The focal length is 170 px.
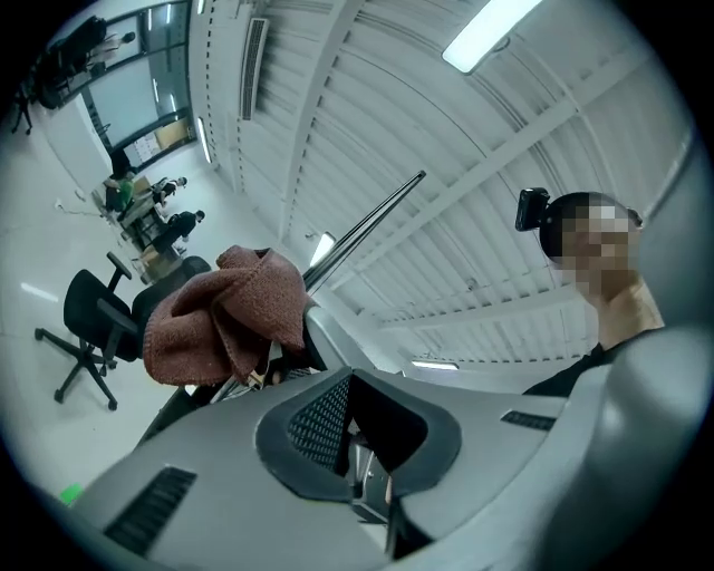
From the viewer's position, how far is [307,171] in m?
2.058

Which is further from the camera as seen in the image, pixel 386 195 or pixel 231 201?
pixel 231 201

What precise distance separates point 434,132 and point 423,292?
1.988m

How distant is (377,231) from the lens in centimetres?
212.8

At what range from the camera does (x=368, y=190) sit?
1.772m

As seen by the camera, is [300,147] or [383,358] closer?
[300,147]

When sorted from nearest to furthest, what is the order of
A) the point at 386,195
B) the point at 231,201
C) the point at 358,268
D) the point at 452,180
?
1. the point at 452,180
2. the point at 386,195
3. the point at 358,268
4. the point at 231,201

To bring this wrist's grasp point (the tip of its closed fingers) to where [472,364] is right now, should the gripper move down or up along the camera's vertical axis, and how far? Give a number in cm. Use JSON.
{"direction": "down", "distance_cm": 164.6}

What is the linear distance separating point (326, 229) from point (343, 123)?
64.21 inches

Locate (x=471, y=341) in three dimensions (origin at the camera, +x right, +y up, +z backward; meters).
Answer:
(2.008, -1.059, -2.436)

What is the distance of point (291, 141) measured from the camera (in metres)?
1.584

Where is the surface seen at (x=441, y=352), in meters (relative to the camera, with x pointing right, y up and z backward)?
(1.932, -1.614, -3.298)

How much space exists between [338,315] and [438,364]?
2316 millimetres

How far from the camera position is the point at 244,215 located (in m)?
3.463

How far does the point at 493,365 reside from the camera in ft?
7.787

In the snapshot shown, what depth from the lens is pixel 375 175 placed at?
1.590 m

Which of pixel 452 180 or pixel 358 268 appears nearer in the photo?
pixel 452 180

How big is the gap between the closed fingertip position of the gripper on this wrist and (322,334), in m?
0.038

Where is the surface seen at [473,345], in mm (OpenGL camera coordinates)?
(2074, -1131, -2446)

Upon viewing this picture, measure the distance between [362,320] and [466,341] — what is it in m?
2.268

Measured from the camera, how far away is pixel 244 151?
7.988 feet

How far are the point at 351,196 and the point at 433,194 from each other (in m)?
0.992

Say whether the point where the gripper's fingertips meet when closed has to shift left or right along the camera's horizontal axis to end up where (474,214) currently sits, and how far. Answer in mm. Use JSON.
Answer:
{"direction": "right", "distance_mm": 1077}

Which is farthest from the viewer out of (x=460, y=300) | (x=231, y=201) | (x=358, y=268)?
(x=231, y=201)

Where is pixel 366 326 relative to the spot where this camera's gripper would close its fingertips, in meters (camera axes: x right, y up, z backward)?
(0.303, -1.056, -3.823)

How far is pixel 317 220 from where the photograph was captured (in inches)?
107.72

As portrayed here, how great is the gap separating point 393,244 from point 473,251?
89.8 cm
